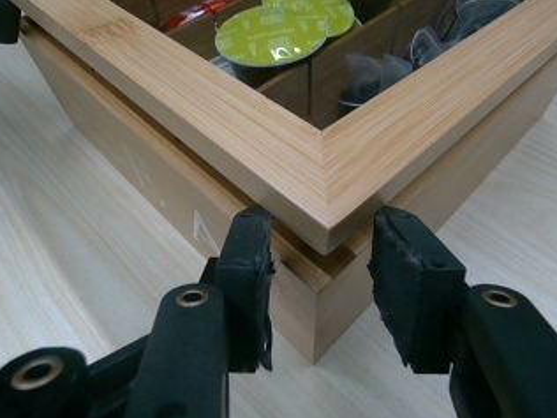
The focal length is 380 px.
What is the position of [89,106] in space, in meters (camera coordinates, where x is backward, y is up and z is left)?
(-0.192, 0.051, 0.094)

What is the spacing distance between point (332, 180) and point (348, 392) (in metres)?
0.109

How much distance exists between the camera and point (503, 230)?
0.201 meters

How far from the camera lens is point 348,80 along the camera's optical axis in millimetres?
197

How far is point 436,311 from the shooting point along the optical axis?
7.2 centimetres

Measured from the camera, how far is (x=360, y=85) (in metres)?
0.198

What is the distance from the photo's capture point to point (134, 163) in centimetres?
18.9

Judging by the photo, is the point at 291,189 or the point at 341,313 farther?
the point at 341,313

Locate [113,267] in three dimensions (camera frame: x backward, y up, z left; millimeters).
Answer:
(-199, -30, 85)

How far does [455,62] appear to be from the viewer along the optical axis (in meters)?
0.129

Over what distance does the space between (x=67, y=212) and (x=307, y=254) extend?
18.1cm

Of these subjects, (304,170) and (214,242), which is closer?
(304,170)

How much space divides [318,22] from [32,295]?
19.4cm

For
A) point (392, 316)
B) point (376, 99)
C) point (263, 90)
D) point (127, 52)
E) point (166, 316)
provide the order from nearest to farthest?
1. point (166, 316)
2. point (392, 316)
3. point (376, 99)
4. point (127, 52)
5. point (263, 90)

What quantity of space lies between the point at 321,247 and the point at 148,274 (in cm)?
13.4

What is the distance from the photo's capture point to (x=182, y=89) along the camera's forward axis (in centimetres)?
11.4

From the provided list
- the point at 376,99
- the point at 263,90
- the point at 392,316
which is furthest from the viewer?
the point at 263,90

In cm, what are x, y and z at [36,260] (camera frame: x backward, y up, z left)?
(-20.4, -2.7, 12.8)

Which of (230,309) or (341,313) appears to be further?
(341,313)

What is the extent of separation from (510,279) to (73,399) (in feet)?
0.631

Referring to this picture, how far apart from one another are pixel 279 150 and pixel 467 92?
64mm

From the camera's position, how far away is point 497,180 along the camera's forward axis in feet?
0.726

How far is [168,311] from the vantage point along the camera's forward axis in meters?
0.065
